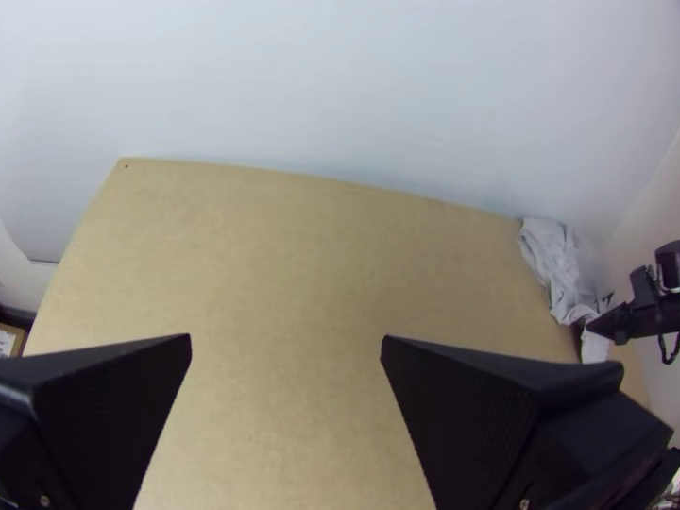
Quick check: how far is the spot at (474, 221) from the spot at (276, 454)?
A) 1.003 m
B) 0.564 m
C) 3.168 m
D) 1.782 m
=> B
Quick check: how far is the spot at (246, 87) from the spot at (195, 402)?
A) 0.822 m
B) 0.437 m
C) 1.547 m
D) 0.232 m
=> B
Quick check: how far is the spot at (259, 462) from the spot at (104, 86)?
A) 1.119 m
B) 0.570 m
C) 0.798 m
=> B
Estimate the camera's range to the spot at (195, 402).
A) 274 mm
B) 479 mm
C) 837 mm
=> A
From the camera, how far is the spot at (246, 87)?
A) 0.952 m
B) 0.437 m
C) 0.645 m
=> B
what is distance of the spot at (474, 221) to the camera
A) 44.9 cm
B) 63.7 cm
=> B
